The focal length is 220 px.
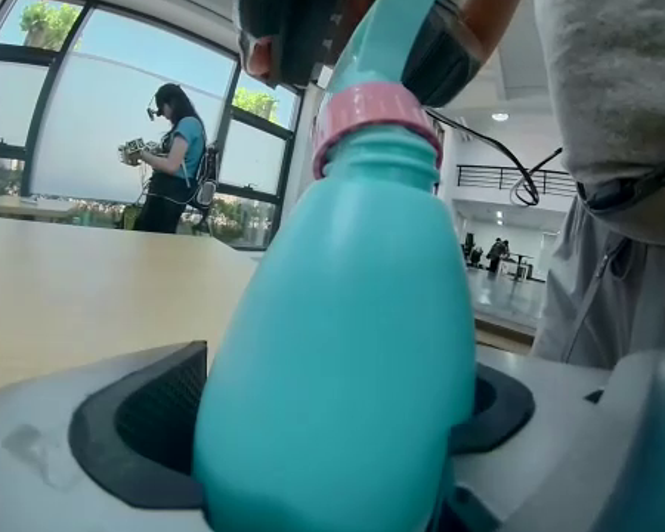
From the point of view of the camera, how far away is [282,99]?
224.6cm

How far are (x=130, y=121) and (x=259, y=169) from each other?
143.0 cm

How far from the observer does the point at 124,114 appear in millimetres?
1193

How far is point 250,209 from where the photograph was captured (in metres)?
2.462

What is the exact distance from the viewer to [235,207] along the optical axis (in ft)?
7.606

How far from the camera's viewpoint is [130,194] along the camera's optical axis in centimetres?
148.5

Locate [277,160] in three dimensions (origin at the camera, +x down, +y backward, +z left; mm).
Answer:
(-1284, -2467, 669)

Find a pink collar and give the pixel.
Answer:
(368,105)

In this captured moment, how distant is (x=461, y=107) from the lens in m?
2.112

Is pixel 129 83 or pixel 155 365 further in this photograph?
pixel 129 83

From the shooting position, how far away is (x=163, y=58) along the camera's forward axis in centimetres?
120.0

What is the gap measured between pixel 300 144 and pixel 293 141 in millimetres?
145

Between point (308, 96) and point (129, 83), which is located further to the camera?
point (308, 96)

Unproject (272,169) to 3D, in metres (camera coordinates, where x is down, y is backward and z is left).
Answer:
(-1.164, -2.464, 0.718)

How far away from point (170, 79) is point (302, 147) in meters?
1.611

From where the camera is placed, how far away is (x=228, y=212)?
2.279 m

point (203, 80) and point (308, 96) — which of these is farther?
point (308, 96)

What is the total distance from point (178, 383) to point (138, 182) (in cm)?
233.8
